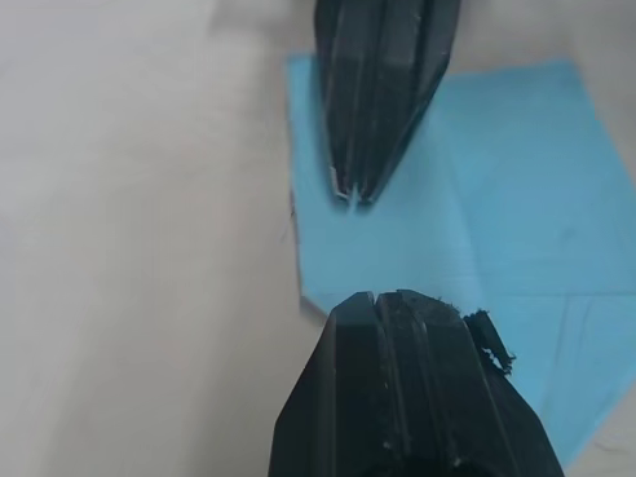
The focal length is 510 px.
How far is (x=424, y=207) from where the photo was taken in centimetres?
11.1

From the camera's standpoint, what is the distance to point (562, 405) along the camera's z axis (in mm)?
86

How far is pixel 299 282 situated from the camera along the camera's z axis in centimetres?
11.0

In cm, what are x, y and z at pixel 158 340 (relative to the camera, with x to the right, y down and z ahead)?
(-3.4, 2.2, 11.0)

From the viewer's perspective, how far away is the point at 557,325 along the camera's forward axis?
0.095 meters

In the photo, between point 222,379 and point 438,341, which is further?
point 222,379

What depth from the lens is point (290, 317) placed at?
0.108 m

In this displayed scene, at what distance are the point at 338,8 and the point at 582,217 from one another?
0.230 ft

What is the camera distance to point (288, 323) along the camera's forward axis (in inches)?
4.23

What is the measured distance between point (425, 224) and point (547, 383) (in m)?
0.040

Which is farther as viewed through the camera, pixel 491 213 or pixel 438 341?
pixel 491 213

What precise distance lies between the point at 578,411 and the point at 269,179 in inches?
3.32

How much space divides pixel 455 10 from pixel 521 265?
0.188 feet

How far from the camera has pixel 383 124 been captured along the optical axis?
111mm

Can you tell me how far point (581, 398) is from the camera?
87 mm

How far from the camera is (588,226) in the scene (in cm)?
10.8

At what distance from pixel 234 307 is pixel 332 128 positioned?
44 mm

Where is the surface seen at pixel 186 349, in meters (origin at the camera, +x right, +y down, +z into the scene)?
(-0.027, 0.023, 0.107)

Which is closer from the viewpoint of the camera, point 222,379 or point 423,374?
point 423,374

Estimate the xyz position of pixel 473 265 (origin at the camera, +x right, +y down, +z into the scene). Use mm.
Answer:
(32, 6, 103)
